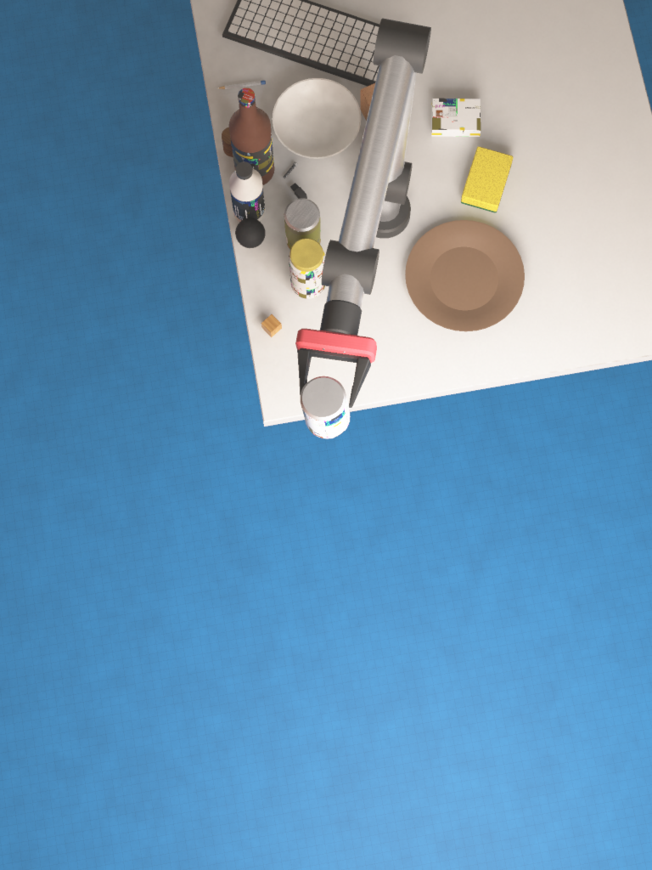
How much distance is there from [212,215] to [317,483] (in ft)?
2.354

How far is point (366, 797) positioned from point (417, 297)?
119.0 centimetres

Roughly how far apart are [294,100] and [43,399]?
108.2 centimetres

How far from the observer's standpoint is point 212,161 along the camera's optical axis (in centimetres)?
420.7

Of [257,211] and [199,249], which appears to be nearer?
[257,211]

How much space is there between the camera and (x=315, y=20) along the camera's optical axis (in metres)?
3.384

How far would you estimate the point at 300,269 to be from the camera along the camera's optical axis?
3.106 meters

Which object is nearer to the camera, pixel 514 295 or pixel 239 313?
pixel 514 295

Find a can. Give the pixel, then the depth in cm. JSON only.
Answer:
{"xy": [325, 407], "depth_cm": 272.7}

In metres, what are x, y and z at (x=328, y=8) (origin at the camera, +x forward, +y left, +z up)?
(3.395, -0.006, 0.840)

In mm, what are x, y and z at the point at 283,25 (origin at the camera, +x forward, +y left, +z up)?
(3382, 82, 803)

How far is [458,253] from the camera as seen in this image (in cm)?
325.7

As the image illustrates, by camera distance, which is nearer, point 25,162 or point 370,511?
point 370,511

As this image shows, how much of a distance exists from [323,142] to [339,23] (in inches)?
9.89

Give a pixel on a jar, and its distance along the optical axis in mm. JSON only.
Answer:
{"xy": [306, 268], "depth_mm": 3097}

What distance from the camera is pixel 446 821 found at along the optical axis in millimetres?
3760

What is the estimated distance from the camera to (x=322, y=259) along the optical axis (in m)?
3.103

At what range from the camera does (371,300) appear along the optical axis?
323.7 centimetres

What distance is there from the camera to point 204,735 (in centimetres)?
381.8
